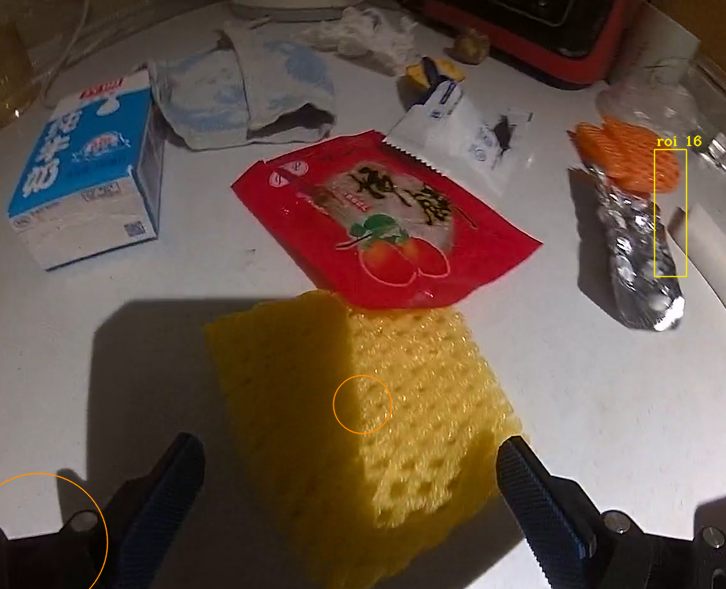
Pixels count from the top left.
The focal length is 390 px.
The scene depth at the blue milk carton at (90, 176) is 4.7 inches.
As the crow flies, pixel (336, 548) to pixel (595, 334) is 5.8 inches.
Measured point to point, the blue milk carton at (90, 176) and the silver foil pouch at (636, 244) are 10.8 inches apart.
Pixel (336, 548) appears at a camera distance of 3.7 inches.
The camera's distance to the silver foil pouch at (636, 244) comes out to 7.5 inches.
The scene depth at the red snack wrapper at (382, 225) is 6.1 inches.
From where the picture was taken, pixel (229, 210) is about 6.7 inches away.
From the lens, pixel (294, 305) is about 5.2 inches away.
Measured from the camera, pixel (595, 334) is 6.3 inches away.
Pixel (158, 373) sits 5.0 inches from the camera.
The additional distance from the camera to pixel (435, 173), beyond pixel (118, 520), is 5.0 inches.
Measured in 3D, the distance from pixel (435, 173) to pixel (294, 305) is 4.1 inches.
